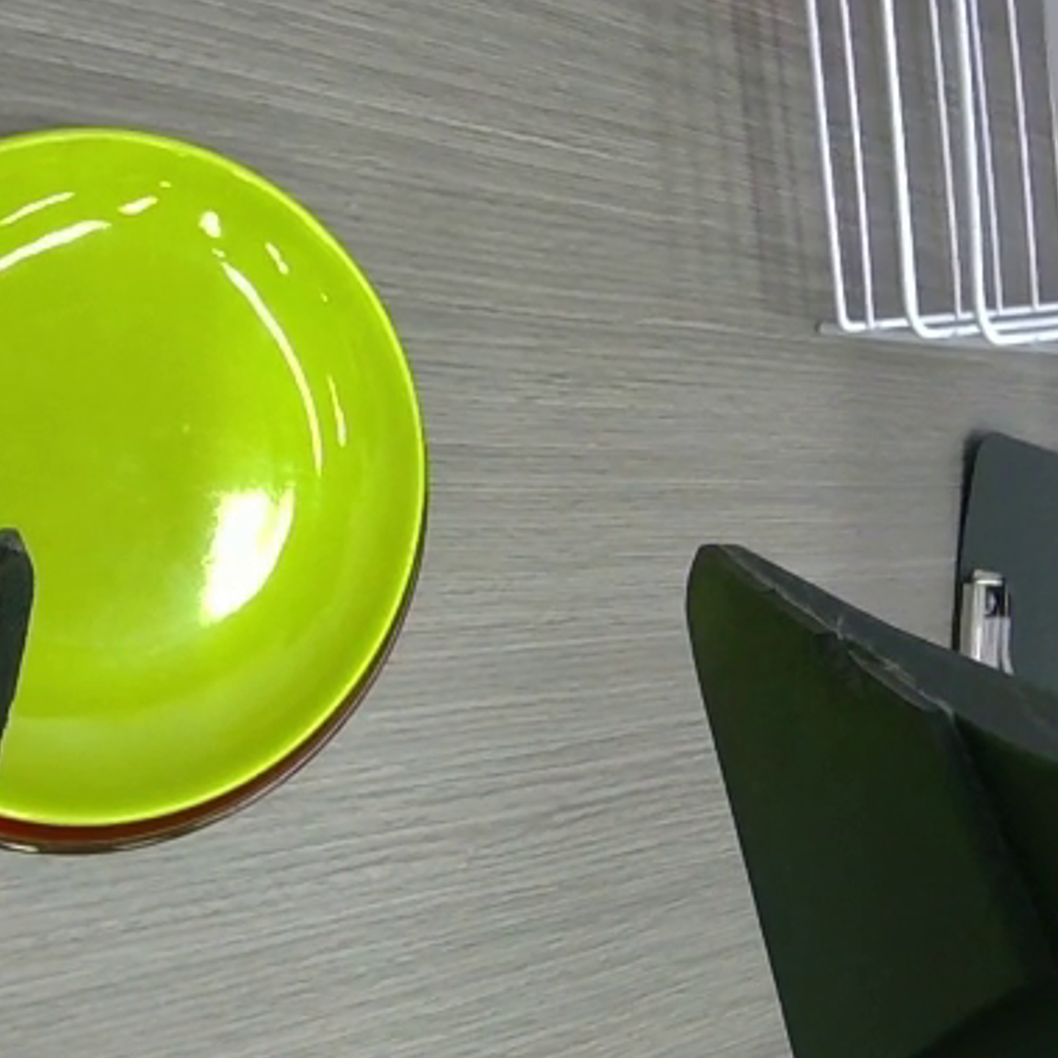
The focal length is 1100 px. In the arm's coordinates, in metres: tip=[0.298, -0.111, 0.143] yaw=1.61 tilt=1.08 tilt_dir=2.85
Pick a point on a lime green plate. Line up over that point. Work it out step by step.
Lime green plate: pixel (96, 344)
Where the gripper would land: (98, 547)
Gap right in the picture ≈ -0.002 m
Gap up in the picture ≈ 0.046 m
Picture right, in the arm's axes = (cos(yaw), sin(yaw)) = (cos(1.61), sin(1.61)) = (-0.039, 0.999)
Picture up, in the arm's axes = (-sin(yaw), cos(yaw)) = (-0.999, -0.039)
Move = gap right · picture right + gap up · picture up = -0.002 · (-0.039, 0.999) + 0.046 · (-0.999, -0.039) = (-0.046, -0.004) m
Goal = tip + move = (0.298, -0.111) + (-0.046, -0.004) = (0.252, -0.115) m
Length of the move = √((-0.046)² + (-0.004)²) = 0.046 m
Lined up before moving (within 0.02 m)? 0.046 ≥ 0.02, so no
